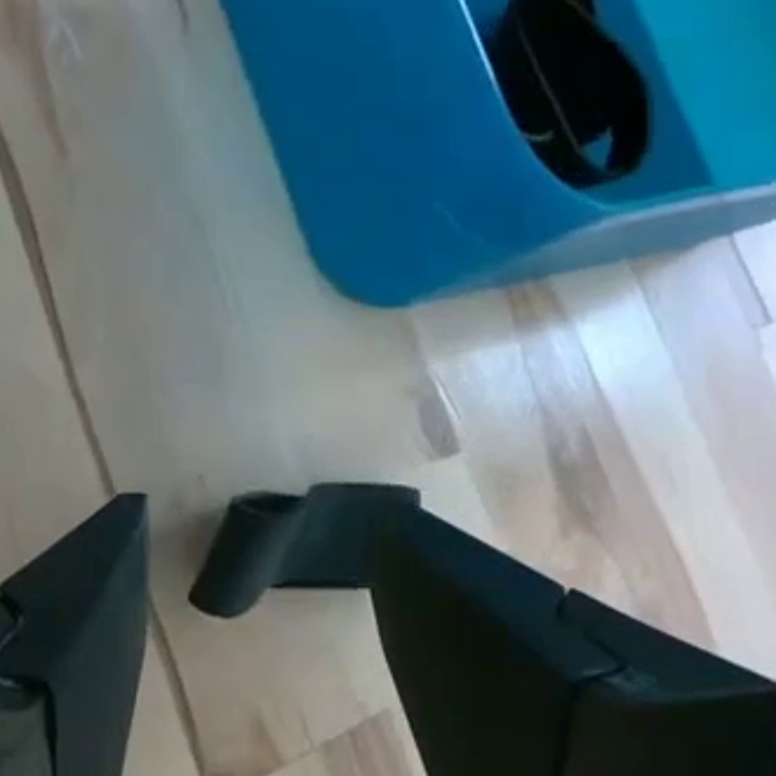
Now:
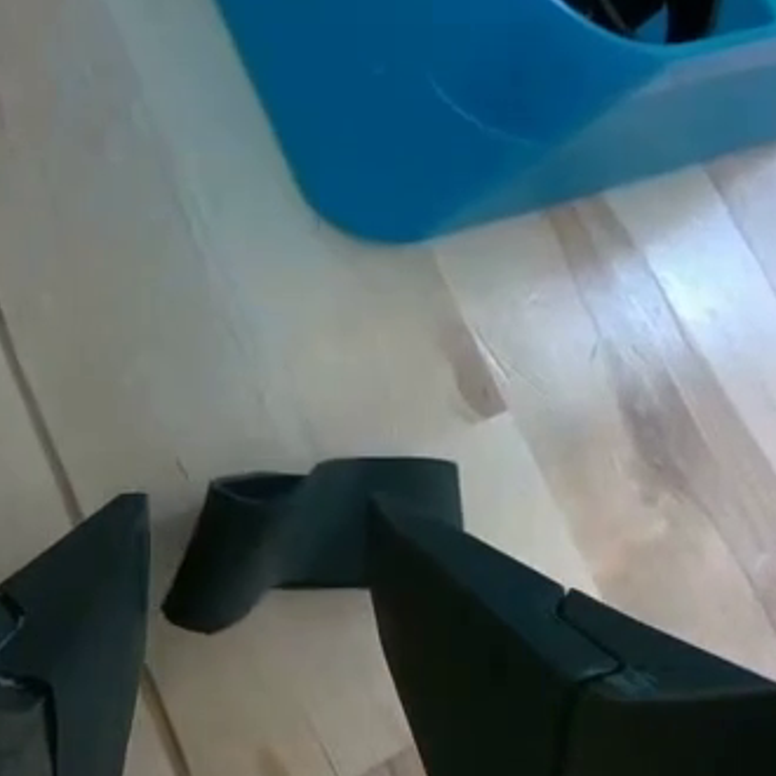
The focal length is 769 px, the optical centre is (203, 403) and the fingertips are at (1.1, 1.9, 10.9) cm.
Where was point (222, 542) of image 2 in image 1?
[238, 547]
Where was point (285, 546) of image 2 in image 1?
[285, 552]
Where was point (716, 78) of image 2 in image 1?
[645, 220]
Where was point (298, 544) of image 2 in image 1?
[295, 551]
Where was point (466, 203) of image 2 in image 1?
[444, 283]
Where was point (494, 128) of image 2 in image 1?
[474, 238]
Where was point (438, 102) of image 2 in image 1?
[438, 211]
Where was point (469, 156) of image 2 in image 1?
[449, 252]
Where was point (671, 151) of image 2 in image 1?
[605, 254]
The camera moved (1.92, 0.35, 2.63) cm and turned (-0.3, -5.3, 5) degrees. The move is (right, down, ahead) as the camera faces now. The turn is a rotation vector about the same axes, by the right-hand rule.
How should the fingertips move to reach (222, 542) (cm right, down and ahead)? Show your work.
Match in image 1: (238, 547)
Lens distortion: small
Corrected for the turn = (238, 547) rotated by (0.3, 5.3, -5) degrees = (322, 537)
Parallax in x = 322 - 222 = 100 px
Pixels from centre = 322 - 203 = 119 px
Depth = (focal length * move right - pixels from centre * move ahead) / parallax = (769 * 1.92 - 119 * 2.63) / 100 = (1476.48 - 312.97) / 100 = 1163.51 / 100 = 11.6 cm
Right of the camera = (x - centre x) * depth / focal length = (222 - 203) * 11.6 / 769 = 0.3 cm
Down from the camera = (y - centre y) * depth / focal length = (542 - 403) * 11.6 / 769 = 2.1 cm
Offset = (right, down, depth) - fingertips = (0.3, 2.1, 11.6) - (1.1, 1.9, 10.9) = (-0.8, 0.2, 0.7) cm
Would the fingertips close on that exact spot? maybe
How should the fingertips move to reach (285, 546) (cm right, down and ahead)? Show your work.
Match in image 1: (285, 552)
Lens distortion: small
Corrected for the turn = (285, 552) rotated by (0.3, 5.3, -5) degrees = (370, 539)
Parallax in x = 370 - 285 = 85 px
Pixels from centre = 370 - 203 = 167 px
Depth = (focal length * move right - pixels from centre * move ahead) / parallax = (769 * 1.92 - 167 * 2.63) / 85 = (1476.48 - 439.21) / 85 = 1037.27 / 85 = 12.2 cm
Right of the camera = (x - centre x) * depth / focal length = (285 - 203) * 12.2 / 769 = 1.3 cm
Down from the camera = (y - centre y) * depth / focal length = (546 - 403) * 12.2 / 769 = 2.3 cm
Offset = (right, down, depth) - fingertips = (1.3, 2.3, 12.2) - (1.1, 1.9, 10.9) = (0.2, 0.4, 1.3) cm
Would the fingertips close on that exact spot? maybe
